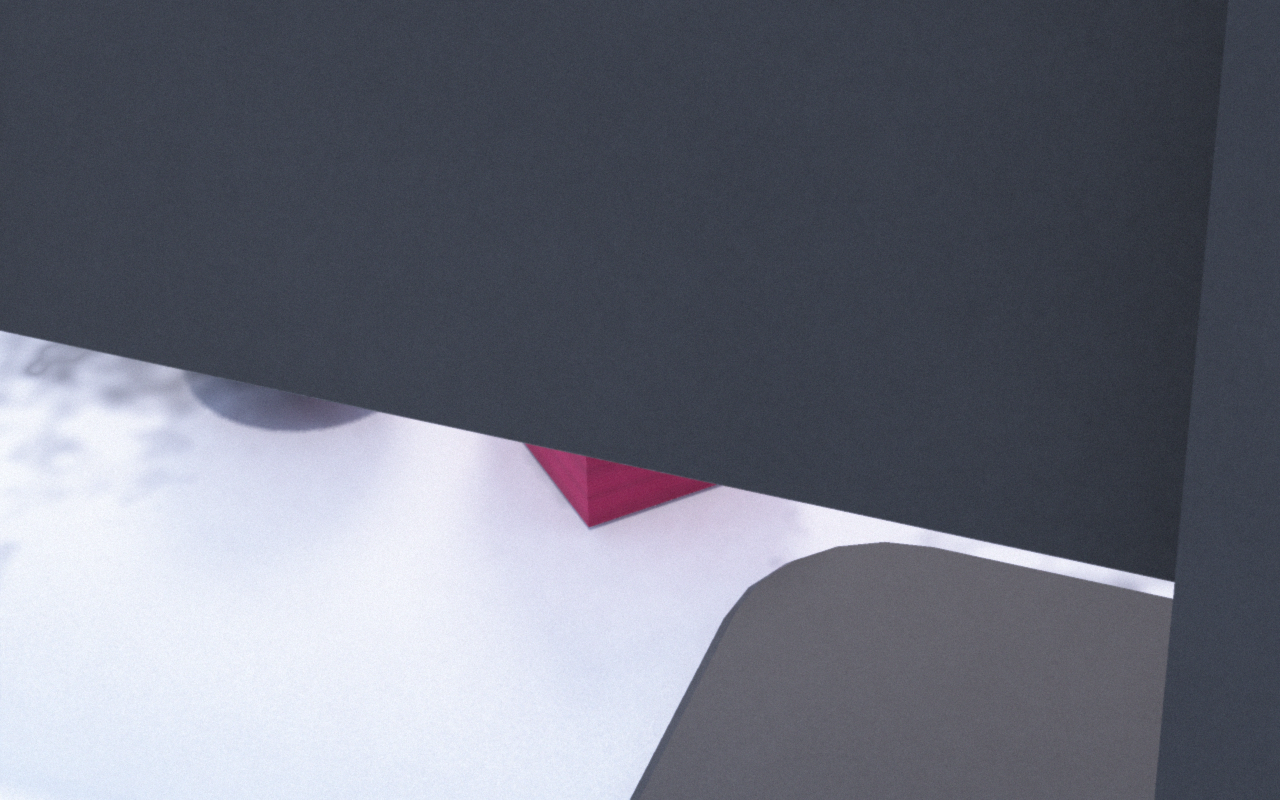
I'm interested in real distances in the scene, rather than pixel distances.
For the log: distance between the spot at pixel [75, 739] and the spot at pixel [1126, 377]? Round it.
Straight line: 8 in.
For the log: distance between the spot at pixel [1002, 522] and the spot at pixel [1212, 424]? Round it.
Straight line: 2 in.
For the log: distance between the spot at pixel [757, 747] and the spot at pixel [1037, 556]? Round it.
Straight line: 3 in.
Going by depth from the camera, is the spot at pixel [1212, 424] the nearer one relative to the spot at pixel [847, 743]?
Yes.
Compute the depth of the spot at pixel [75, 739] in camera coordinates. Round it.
Maybe 21 in.
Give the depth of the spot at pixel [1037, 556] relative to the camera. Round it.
22 in from the camera.
